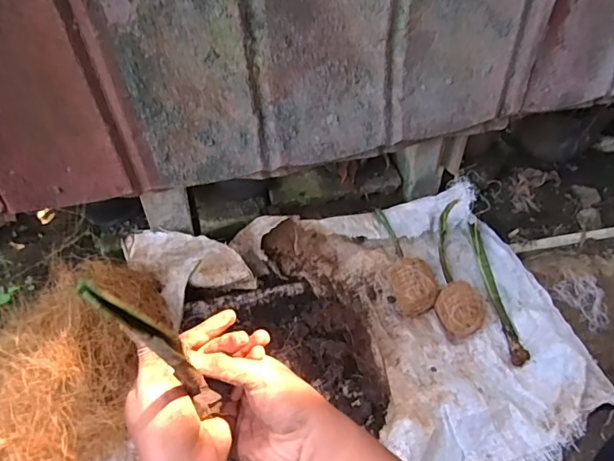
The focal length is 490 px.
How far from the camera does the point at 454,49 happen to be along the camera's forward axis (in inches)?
27.76

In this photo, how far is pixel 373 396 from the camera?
772 mm

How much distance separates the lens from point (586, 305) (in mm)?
887

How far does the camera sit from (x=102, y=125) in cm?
63.2

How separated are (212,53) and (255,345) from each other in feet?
1.270

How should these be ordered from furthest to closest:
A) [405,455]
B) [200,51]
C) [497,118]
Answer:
1. [497,118]
2. [405,455]
3. [200,51]

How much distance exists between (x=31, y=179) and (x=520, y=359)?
0.803 m

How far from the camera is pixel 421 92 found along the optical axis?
2.416ft

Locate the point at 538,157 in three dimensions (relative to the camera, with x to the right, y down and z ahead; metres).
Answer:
(0.524, -0.165, 1.097)

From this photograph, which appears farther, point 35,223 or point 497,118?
point 35,223

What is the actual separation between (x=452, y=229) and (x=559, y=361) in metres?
0.314

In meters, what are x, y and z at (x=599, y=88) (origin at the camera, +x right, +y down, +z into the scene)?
(0.490, -0.239, 0.813)

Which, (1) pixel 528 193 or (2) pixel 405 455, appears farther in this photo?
(1) pixel 528 193

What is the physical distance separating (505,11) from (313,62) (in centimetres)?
27.8

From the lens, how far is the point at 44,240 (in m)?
0.980

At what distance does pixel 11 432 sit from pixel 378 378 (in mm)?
533

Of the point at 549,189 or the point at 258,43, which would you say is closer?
the point at 258,43

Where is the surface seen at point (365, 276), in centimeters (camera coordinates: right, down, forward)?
(11.0, 8.7, 91.0)

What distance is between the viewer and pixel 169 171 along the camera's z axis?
70.9 centimetres

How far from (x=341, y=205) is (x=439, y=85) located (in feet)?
1.133

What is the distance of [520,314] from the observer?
860mm

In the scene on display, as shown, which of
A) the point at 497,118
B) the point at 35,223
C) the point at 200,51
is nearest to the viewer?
the point at 200,51

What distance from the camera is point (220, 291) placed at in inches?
35.61
